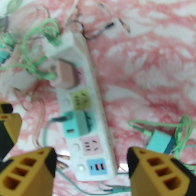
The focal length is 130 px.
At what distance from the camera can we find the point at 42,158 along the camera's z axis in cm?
6.9

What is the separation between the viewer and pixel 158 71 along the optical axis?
21.8cm

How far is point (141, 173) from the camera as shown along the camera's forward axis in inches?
2.54

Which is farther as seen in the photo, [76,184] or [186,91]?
[76,184]

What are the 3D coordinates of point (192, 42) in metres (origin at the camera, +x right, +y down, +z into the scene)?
(0.211, -0.118, 0.196)

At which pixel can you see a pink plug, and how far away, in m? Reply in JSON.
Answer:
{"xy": [64, 76], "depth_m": 0.194}

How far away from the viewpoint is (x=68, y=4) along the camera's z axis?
0.312 m

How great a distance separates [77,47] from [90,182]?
0.266 m

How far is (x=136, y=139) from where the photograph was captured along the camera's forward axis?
21.6cm

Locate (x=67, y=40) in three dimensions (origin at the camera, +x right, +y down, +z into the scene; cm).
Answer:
(-4.6, -8.9, 18.1)

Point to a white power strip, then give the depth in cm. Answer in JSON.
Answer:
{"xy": [99, 122], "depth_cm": 20.9}

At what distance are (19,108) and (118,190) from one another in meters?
0.330

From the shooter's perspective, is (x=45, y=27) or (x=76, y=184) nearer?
(x=76, y=184)

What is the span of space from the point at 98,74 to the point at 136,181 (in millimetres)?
213

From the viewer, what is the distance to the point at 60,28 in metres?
0.303

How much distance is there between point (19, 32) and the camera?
37.0cm

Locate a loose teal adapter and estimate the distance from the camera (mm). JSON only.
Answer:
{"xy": [161, 142], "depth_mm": 179}

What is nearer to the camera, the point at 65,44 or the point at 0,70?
the point at 65,44

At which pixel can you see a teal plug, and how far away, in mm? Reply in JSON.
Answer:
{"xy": [78, 124], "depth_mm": 177}

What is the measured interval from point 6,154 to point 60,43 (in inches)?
7.22

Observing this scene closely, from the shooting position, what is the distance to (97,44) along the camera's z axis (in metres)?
0.262
